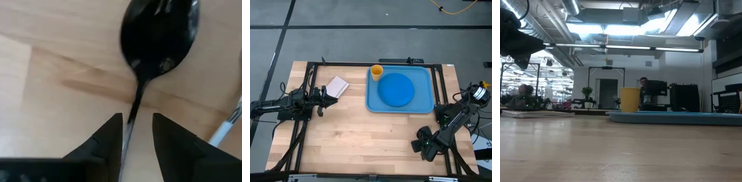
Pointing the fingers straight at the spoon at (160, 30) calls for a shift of 0.9 cm to the right and 5.1 cm up.
